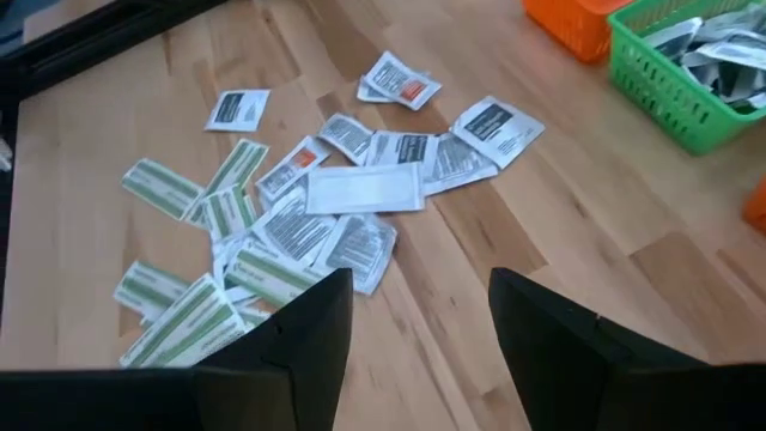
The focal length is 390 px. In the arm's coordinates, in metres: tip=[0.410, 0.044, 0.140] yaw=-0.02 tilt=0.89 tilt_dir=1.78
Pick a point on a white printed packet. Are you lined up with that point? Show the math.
White printed packet: pixel (241, 107)
Where the gripper would land if it went straight down: (470, 358)
Gap right in the image ≈ -0.197 m
Gap up in the image ≈ 0.234 m
Image right, in the arm's axes = (cos(yaw), sin(yaw)) = (cos(-0.02), sin(-0.02)) = (1.000, -0.020)
Image up, in the arm's axes = (-sin(yaw), cos(yaw)) = (0.020, 1.000)
Move = gap right · image right + gap up · image up = -0.197 · (1.000, -0.020) + 0.234 · (0.020, 1.000) = (-0.192, 0.238) m
Goal = tip + move = (0.410, 0.044) + (-0.192, 0.238) = (0.218, 0.282) m
Distance to move = √((-0.192)² + 0.238²) = 0.306 m
Lined up (within 0.02 m)? 0.306 ≥ 0.02, so no
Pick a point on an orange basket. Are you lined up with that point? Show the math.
Orange basket: pixel (572, 18)
Where the gripper would land if it went straight down: (470, 358)
Gap right in the image ≈ 0.101 m
Gap up in the image ≈ 0.234 m
Image right, in the arm's axes = (cos(yaw), sin(yaw)) = (cos(-0.02), sin(-0.02)) = (1.000, -0.020)
Image up, in the arm's axes = (-sin(yaw), cos(yaw)) = (0.020, 1.000)
Move = gap right · image right + gap up · image up = 0.101 · (1.000, -0.020) + 0.234 · (0.020, 1.000) = (0.106, 0.232) m
Goal = tip + move = (0.410, 0.044) + (0.106, 0.232) = (0.516, 0.276) m
Distance to move = √(0.106² + 0.232²) = 0.255 m
Lined up (within 0.02 m)? 0.255 ≥ 0.02, so no
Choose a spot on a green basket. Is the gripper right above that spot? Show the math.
Green basket: pixel (695, 117)
Where the gripper would land if it went straight down: (470, 358)
Gap right in the image ≈ 0.151 m
Gap up in the image ≈ 0.130 m
Image right, in the arm's axes = (cos(yaw), sin(yaw)) = (cos(-0.02), sin(-0.02)) = (1.000, -0.020)
Image up, in the arm's axes = (-sin(yaw), cos(yaw)) = (0.020, 1.000)
Move = gap right · image right + gap up · image up = 0.151 · (1.000, -0.020) + 0.130 · (0.020, 1.000) = (0.154, 0.127) m
Goal = tip + move = (0.410, 0.044) + (0.154, 0.127) = (0.564, 0.171) m
Distance to move = √(0.154² + 0.127²) = 0.200 m
Lined up (within 0.02 m)? 0.200 ≥ 0.02, so no
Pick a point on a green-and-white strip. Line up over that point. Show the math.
Green-and-white strip: pixel (169, 192)
Where the gripper would land if it went straight down: (470, 358)
Gap right in the image ≈ -0.251 m
Gap up in the image ≈ 0.145 m
Image right, in the arm's axes = (cos(yaw), sin(yaw)) = (cos(-0.02), sin(-0.02)) = (1.000, -0.020)
Image up, in the arm's axes = (-sin(yaw), cos(yaw)) = (0.020, 1.000)
Move = gap right · image right + gap up · image up = -0.251 · (1.000, -0.020) + 0.145 · (0.020, 1.000) = (-0.248, 0.150) m
Goal = tip + move = (0.410, 0.044) + (-0.248, 0.150) = (0.162, 0.194) m
Distance to move = √((-0.248)² + 0.150²) = 0.290 m
Lined up already (within 0.02 m)? 0.290 ≥ 0.02, so no
